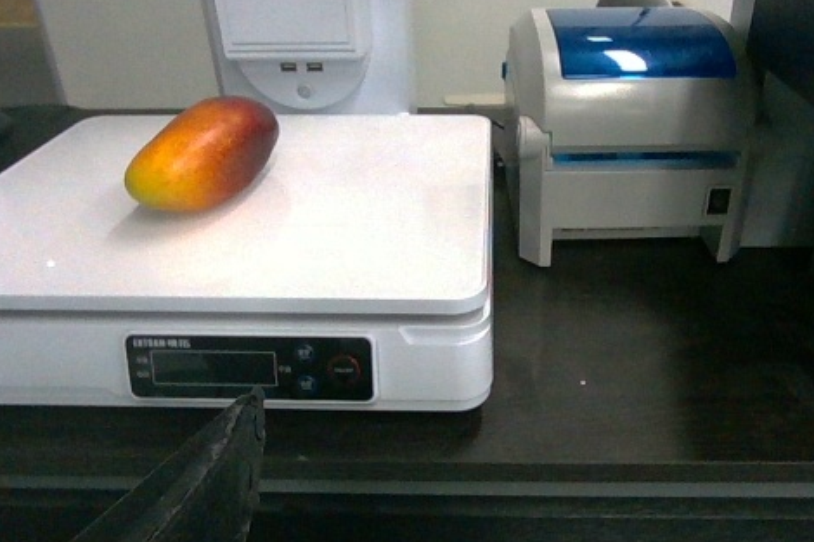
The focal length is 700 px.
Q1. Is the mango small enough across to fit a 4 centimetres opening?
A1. No.

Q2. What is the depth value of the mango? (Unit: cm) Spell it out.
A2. Forty-two centimetres.

